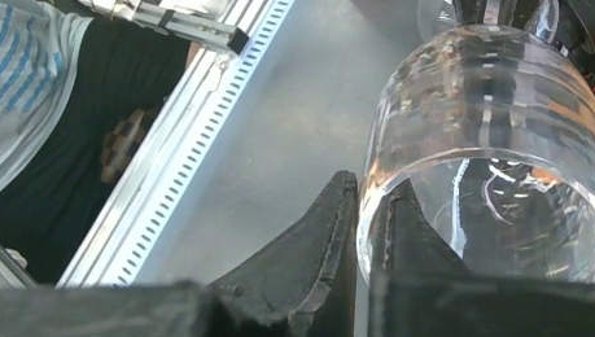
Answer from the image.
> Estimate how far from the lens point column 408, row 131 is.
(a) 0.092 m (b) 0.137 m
b
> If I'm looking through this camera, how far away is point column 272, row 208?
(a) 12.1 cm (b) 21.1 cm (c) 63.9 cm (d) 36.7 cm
c
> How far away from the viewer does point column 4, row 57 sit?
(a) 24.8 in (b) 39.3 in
b
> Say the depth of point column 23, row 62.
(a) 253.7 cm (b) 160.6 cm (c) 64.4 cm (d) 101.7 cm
d
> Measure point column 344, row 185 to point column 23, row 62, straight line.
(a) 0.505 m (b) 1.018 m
b
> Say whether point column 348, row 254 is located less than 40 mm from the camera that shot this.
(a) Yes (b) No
b
